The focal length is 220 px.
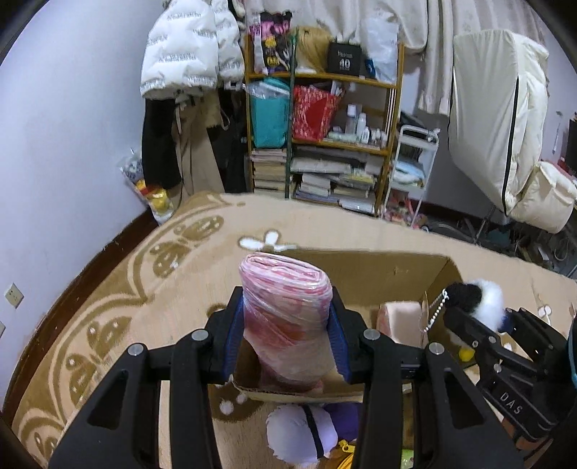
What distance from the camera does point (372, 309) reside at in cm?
28.9

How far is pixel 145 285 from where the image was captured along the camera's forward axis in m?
0.325

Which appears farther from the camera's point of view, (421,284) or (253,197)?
(253,197)

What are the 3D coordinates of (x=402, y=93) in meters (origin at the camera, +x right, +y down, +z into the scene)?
(0.631, -0.760, 0.890)

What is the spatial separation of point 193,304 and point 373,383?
291 mm

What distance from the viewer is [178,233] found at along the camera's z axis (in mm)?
437

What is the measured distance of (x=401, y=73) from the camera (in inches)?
25.59

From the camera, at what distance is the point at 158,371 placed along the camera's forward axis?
0.198 feet

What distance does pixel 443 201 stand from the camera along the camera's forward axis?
1172mm

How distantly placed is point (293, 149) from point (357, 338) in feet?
3.536

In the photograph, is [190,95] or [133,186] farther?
[133,186]

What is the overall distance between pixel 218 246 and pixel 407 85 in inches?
48.02

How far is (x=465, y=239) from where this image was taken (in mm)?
992

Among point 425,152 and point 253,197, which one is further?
point 425,152

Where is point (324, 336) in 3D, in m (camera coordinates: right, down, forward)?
(0.020, 0.051, 0.104)

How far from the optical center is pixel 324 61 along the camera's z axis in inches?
29.56

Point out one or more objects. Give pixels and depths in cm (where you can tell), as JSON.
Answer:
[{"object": "lilac-and-white plush", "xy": [299, 429]}, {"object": "patterned rug", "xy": [108, 289], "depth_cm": 30.9}]

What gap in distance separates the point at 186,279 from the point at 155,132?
2.634ft
